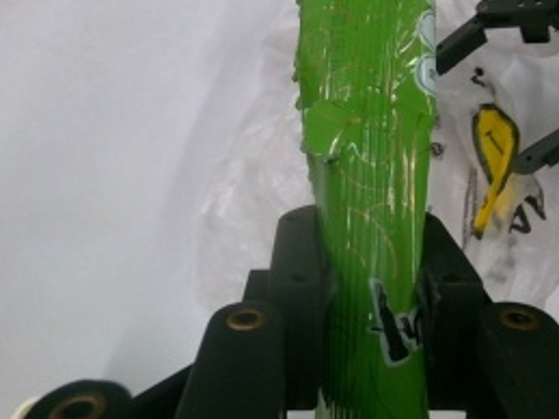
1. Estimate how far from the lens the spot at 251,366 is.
0.062 m.
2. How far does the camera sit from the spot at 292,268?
Estimated at 0.083 m.
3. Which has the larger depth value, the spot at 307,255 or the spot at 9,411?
The spot at 9,411 is further away.
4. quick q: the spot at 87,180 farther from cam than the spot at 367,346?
Yes
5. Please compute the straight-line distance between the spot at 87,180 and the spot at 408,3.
Best guess: 0.286 m.
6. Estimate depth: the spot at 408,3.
About 0.090 m.
